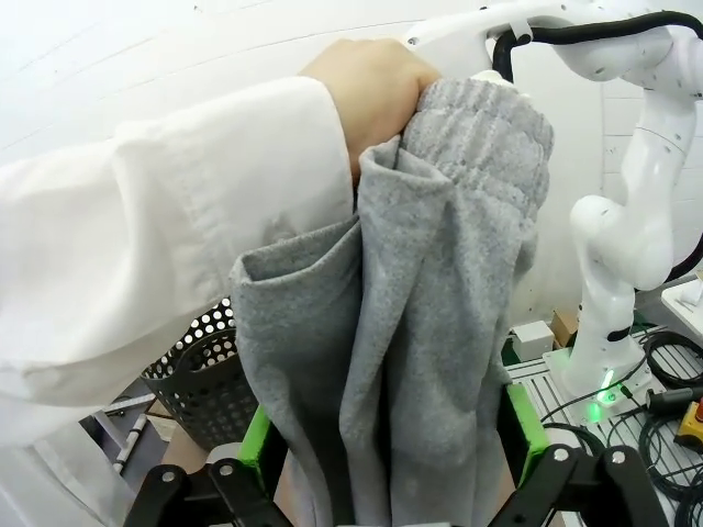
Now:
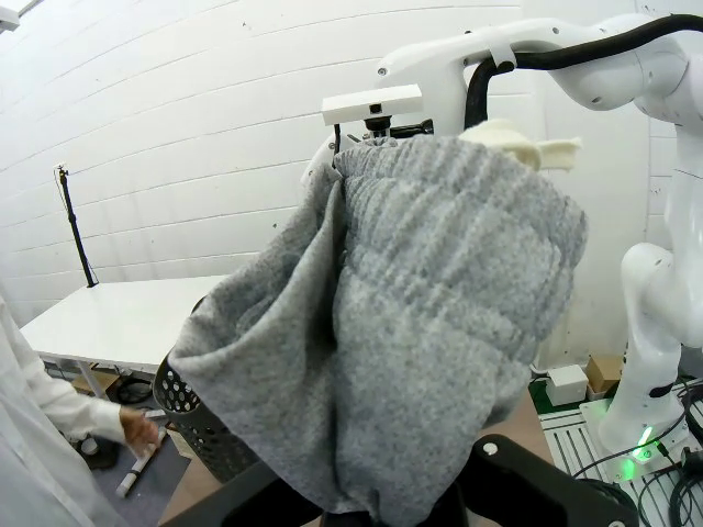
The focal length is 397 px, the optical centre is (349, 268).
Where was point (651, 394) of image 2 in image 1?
[609, 338]
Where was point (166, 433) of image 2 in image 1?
[146, 419]
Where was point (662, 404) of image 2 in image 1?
[621, 348]
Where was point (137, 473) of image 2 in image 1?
[123, 463]
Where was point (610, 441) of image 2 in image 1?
[573, 386]
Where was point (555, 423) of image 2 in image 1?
[520, 372]
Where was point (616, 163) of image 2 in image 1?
[570, 124]
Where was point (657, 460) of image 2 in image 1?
[622, 403]
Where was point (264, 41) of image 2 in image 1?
[216, 23]
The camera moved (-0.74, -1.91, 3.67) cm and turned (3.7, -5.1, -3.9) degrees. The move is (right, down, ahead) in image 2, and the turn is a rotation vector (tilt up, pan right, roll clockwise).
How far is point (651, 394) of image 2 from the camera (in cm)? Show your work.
Same point in image 1: (609, 338)
Lens distortion: too large to triangulate
Estimated depth ≈ 52.5 cm
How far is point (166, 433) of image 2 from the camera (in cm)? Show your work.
Same point in image 1: (146, 419)
Lens distortion: too large to triangulate
Estimated depth ≈ 190.2 cm
